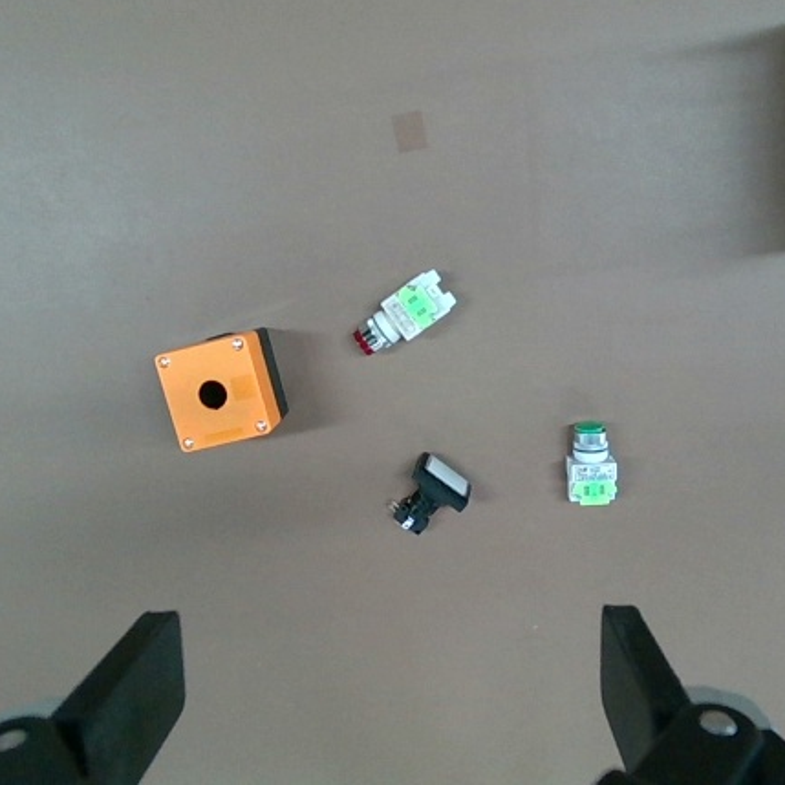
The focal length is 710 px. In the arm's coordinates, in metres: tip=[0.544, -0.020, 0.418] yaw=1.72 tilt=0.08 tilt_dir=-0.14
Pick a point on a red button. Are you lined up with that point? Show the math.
Red button: at (403, 311)
Spot straight below the gripper: (440, 346)
Offset right in the image ≈ -0.028 m
Offset up in the image ≈ 0.031 m
Image right, in the arm's axes = (cos(yaw), sin(yaw)) = (cos(1.72), sin(1.72)) = (-0.149, 0.989)
Image up, in the arm's axes = (-sin(yaw), cos(yaw)) = (-0.989, -0.149)
Move = offset right × image right + offset up × image up = -0.028 × (-0.149, 0.989) + 0.031 × (-0.989, -0.149) = (-0.026, -0.032) m
Target = tip + move = (0.544, -0.020) + (-0.026, -0.032) = (0.518, -0.052) m
Distance to move = √((-0.026)² + (-0.032)²) = 0.041 m
Lined up (within 0.02 m)? 0.041 ≥ 0.02, so no
